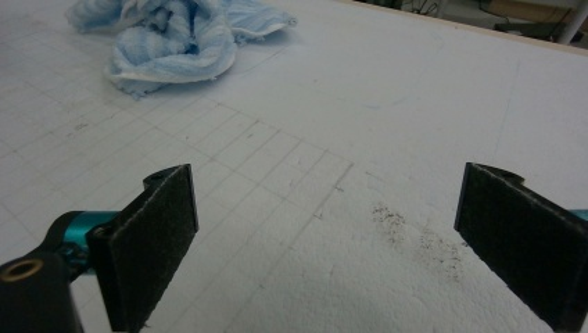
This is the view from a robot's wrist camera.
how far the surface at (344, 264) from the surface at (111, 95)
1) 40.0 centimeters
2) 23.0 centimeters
2)
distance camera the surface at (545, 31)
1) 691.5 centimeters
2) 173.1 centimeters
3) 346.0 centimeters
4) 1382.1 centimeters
2)
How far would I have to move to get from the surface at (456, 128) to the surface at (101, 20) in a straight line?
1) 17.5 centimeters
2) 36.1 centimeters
2)
